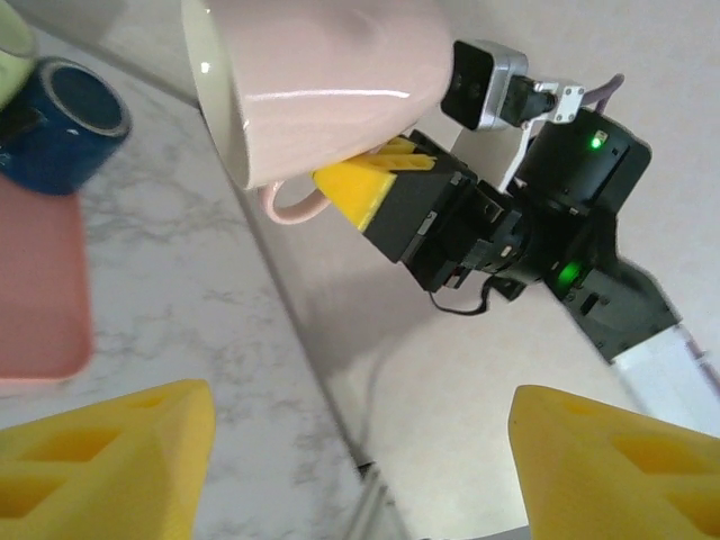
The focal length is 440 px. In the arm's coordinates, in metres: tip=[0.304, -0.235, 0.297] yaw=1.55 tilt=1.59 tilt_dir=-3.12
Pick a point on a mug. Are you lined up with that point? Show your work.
Mug: pixel (326, 79)
Spot straight below the gripper: left of the image
Offset right in the image ≈ -0.058 m, ignoring height (the point only appears right of the landing spot because of the viewpoint)
Offset up in the image ≈ 0.104 m
Image right, in the arm's axes = (cos(yaw), sin(yaw)) = (cos(1.55), sin(1.55)) = (0.021, 1.000)
Image up, in the arm's axes = (-sin(yaw), cos(yaw)) = (-1.000, 0.021)
Move = offset right * image right + offset up * image up = -0.058 * (0.021, 1.000) + 0.104 * (-1.000, 0.021) = (-0.105, -0.056) m
Target = tip + move = (0.304, -0.235) + (-0.105, -0.056) = (0.199, -0.291) m
Distance to move = sqrt((-0.105)^2 + (-0.056)^2) = 0.119 m
Lined up (within 0.02 m)? 0.119 >= 0.02, so no
